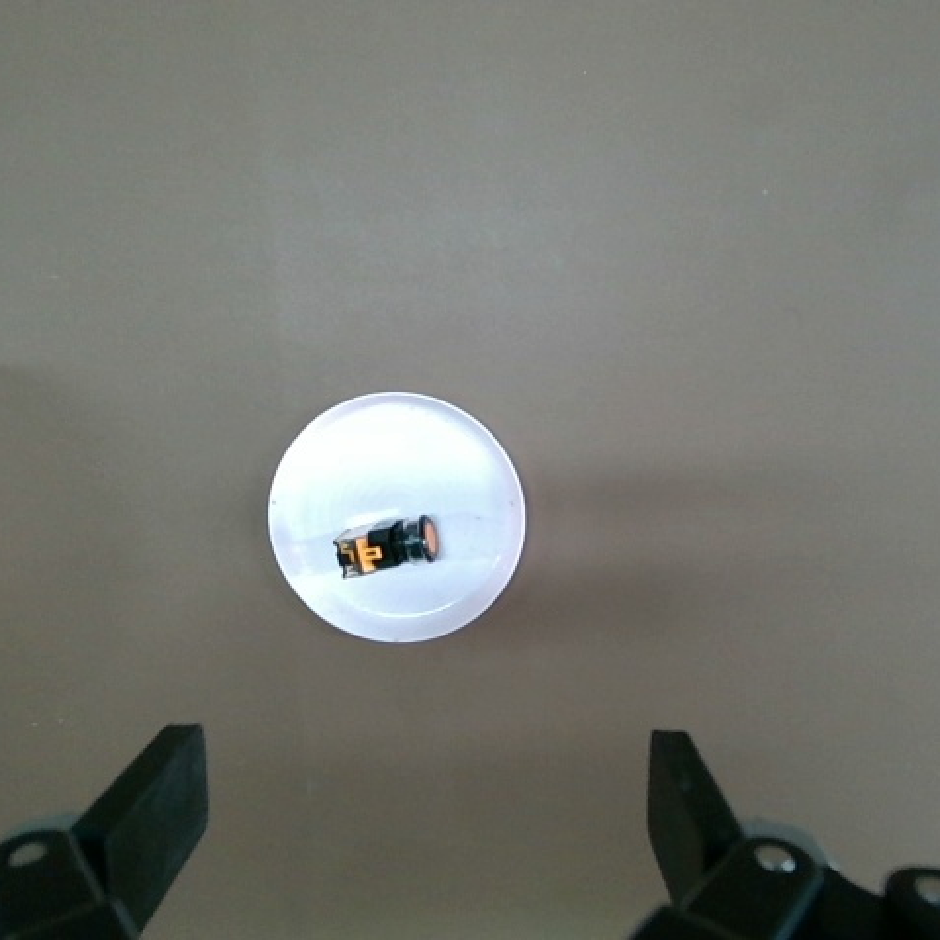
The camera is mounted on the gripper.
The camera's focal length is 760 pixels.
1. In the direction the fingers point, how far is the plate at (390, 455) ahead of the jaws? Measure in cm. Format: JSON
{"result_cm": 39.9}
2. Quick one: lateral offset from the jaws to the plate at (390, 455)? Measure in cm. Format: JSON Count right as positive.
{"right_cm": -5.4}
